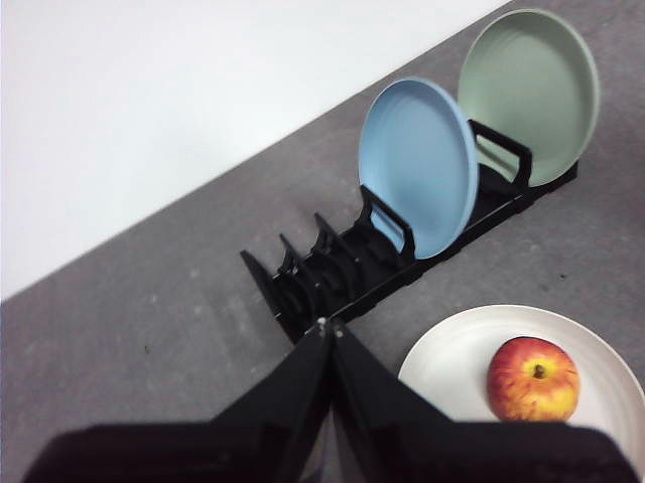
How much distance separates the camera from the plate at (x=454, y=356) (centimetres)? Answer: 45.6 cm
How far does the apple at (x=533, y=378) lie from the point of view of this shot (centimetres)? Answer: 36.2 cm
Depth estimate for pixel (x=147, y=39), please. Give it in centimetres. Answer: 65.9 cm
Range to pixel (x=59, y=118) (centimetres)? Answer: 66.1 cm
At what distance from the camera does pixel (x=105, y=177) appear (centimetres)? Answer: 73.6 cm
